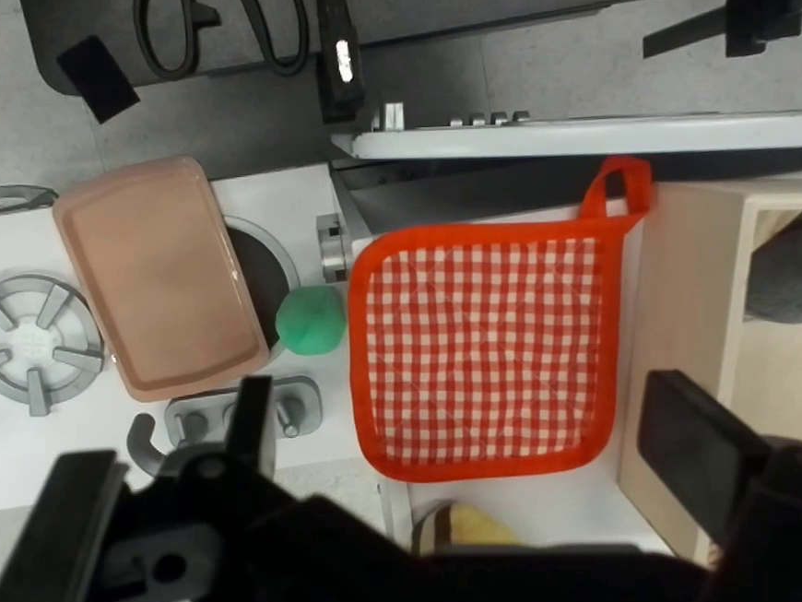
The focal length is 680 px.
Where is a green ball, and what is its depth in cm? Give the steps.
Pixel: (311, 320)
Endpoints: (308, 286), (314, 355)
Apparent span = √((314 − 308)² + (355 − 286)²) = 69 px
True span ≈ 6.4 cm
Distance from the camera = focal length × true span ÷ apparent span = 680 × 6.4 ÷ 69 = 63.1 cm
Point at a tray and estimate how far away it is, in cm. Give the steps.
Pixel: (160, 277)
Endpoints: (118, 171), (211, 388)
Apparent span = √((211 − 118)² + (388 − 171)²) = 236 px
True span ≈ 22.4 cm
Distance from the camera = focal length × true span ÷ apparent span = 680 × 22.4 ÷ 236 = 64.5 cm
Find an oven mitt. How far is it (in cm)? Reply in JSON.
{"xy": [486, 350], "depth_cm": 27.4}
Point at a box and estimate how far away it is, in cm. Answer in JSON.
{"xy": [687, 300], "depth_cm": 23.2}
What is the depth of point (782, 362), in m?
0.277
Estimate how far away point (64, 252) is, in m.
0.645
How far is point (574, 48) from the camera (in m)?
1.021
